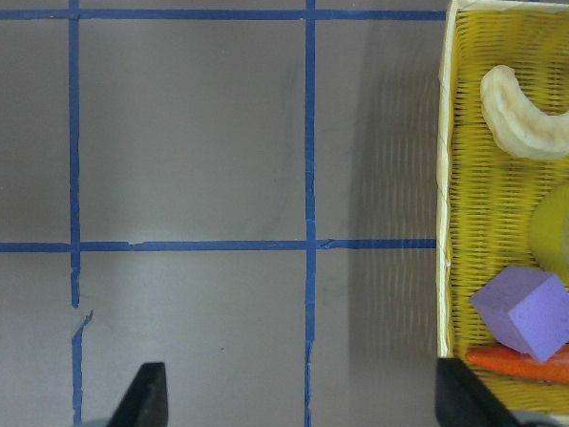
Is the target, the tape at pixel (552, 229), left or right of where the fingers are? Right
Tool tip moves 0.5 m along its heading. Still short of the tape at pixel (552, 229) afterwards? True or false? False
